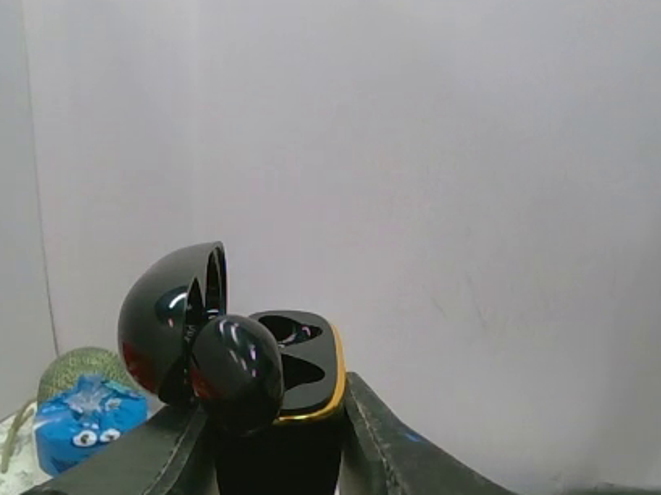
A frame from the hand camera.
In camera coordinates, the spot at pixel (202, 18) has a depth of 72 centimetres.
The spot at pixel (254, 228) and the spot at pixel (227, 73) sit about 18 centimetres from each other.
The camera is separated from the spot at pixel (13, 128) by 80 centimetres.
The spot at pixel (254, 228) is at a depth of 76 centimetres.
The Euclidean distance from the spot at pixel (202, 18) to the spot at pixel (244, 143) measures 14 centimetres.
